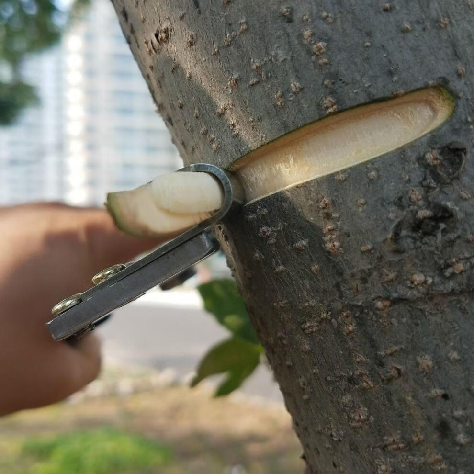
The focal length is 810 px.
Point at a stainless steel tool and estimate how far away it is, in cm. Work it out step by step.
Location: (144, 268)
Opposite edges: (53, 338), (242, 190)
Span in the image = sqrt((242 - 53)^2 + (338 - 190)^2) = 240 px
Real span ≈ 6.9 cm
Distance = focal length * real span / span in the image = 810 * 6.9 / 240 = 23.3 cm
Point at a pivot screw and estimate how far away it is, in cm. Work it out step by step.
Location: (107, 273)
Opposite edges: (92, 282), (124, 264)
Span in the image = sqrt((124 - 92)^2 + (282 - 264)^2) = 37 px
Real span ≈ 1.1 cm
Distance = focal length * real span / span in the image = 810 * 1.1 / 37 = 24.1 cm
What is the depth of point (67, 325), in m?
0.234
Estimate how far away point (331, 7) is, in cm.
21.8
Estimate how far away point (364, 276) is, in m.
0.217
